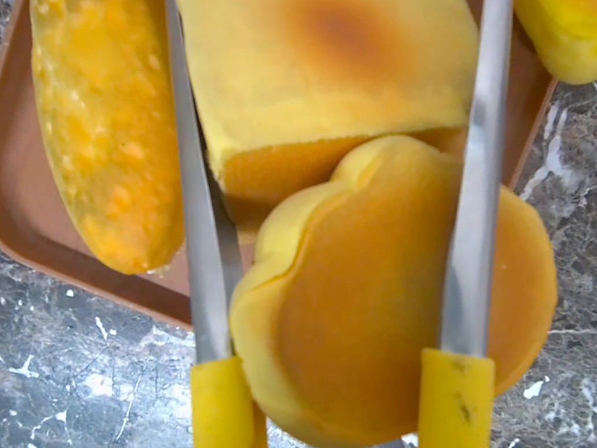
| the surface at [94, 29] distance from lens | 135 mm. |
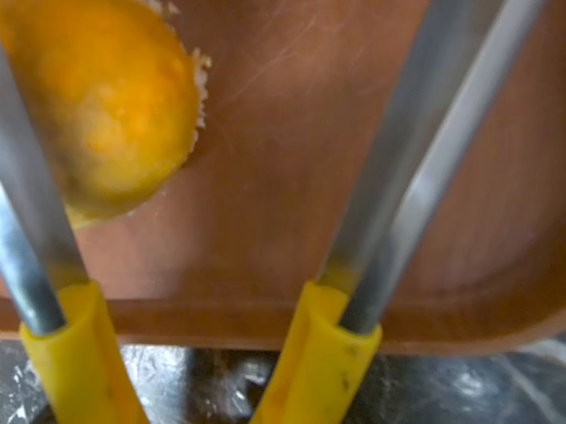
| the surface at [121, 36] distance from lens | 70 mm. |
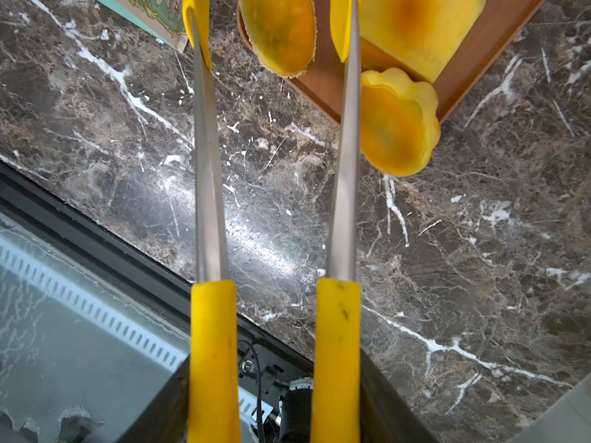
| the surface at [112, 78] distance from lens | 259 mm. |
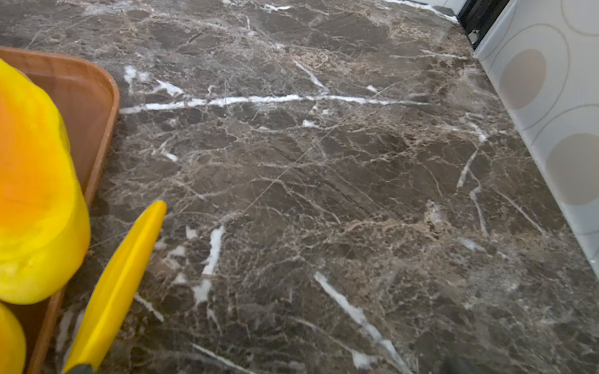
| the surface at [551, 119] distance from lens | 350 mm. |
